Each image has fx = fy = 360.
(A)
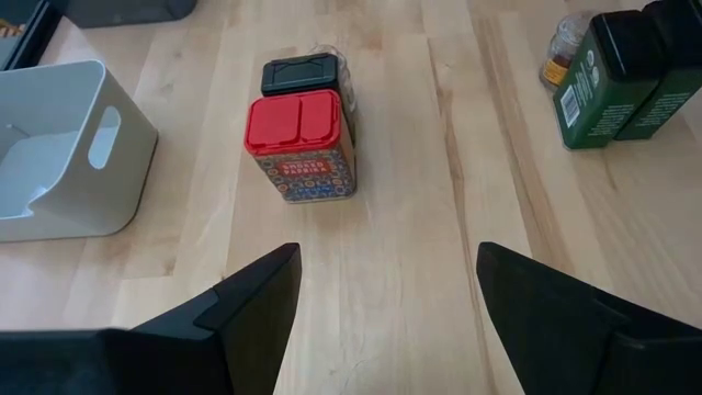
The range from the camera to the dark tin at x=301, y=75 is 254 mm.
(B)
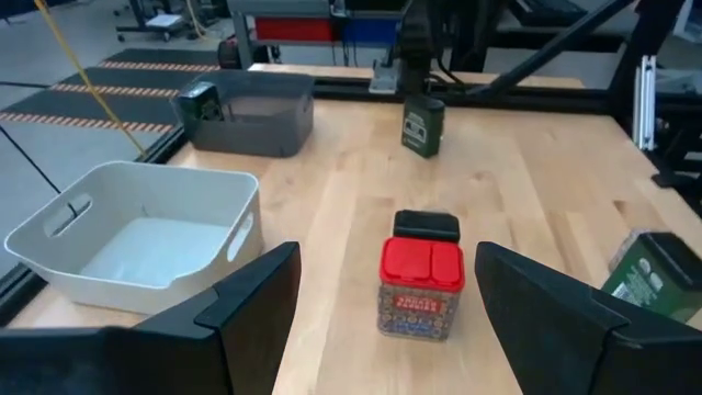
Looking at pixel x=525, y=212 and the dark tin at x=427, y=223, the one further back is pixel x=525, y=212.
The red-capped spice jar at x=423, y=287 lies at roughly 269 mm from the camera.
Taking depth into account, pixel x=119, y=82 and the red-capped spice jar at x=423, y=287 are 3660 mm apart.
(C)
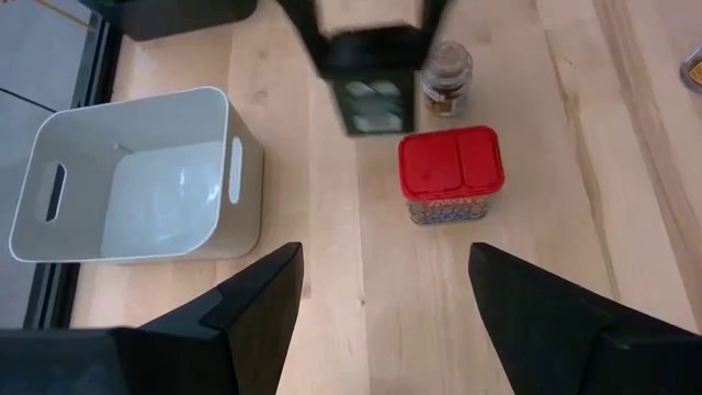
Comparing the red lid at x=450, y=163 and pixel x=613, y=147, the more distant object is pixel x=613, y=147.
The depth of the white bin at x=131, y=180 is 380 mm.
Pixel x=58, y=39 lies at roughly 1856 mm from the camera.
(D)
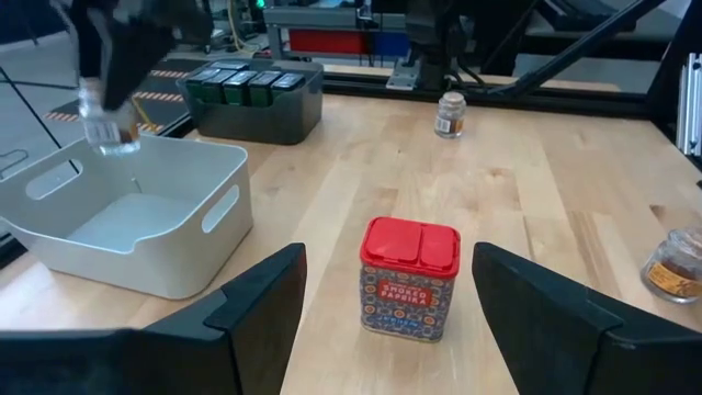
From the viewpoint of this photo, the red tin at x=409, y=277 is 234 mm away.
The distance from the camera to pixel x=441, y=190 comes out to 429 mm.
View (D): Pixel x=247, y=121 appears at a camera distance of 513 mm.
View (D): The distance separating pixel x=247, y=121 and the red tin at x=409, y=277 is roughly 376 mm.
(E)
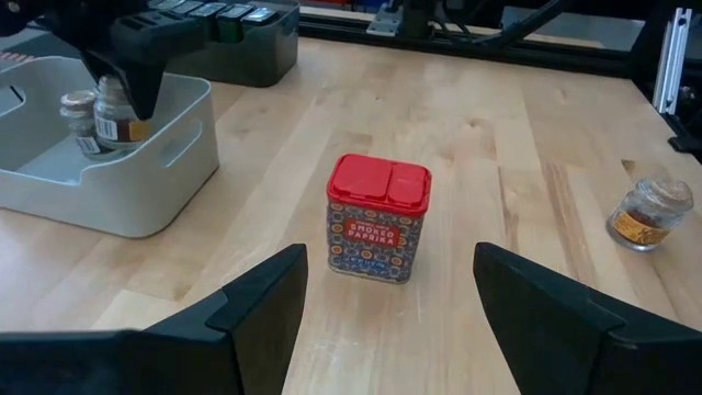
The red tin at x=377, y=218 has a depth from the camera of 228 mm.
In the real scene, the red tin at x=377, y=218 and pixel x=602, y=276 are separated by 198 mm, point to point.
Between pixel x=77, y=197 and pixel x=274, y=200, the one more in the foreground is pixel x=77, y=197.
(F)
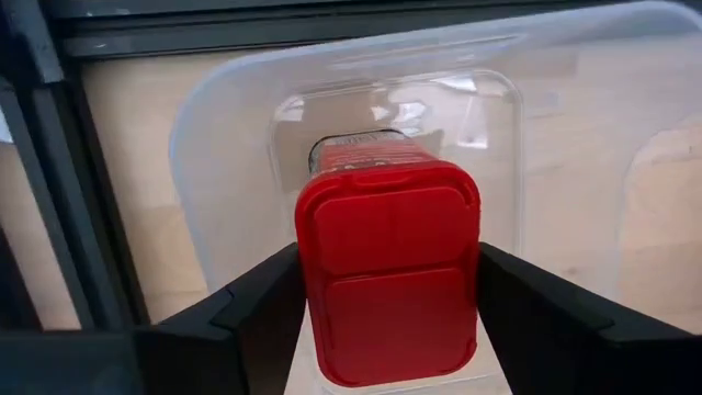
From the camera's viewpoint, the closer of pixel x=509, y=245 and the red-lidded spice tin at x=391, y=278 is the red-lidded spice tin at x=391, y=278.
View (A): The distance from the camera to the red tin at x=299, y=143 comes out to 232 mm.
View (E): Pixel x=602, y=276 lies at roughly 281 mm from the camera.
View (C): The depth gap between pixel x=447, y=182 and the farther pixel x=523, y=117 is 84 mm.
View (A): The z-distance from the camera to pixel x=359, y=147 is 317 mm.
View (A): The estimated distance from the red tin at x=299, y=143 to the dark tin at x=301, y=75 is 57 mm.
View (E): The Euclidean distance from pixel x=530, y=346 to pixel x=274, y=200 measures 276 mm.
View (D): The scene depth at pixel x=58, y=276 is 327 mm.
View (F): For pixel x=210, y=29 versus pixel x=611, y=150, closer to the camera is pixel x=210, y=29.
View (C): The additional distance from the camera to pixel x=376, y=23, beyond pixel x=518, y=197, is 82 mm.
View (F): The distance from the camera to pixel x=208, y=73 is 152 mm.
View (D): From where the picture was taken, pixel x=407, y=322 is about 264 mm away.
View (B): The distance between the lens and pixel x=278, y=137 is 518 mm.
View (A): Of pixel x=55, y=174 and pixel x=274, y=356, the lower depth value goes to pixel x=274, y=356.
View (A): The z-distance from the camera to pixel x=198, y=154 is 343 mm.
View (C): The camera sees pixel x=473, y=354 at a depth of 268 mm.
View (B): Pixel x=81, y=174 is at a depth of 2016 mm.
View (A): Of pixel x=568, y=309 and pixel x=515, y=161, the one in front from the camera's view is pixel x=568, y=309.
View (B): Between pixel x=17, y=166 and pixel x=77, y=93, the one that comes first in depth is pixel x=17, y=166.
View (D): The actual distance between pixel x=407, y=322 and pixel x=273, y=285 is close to 208 mm.
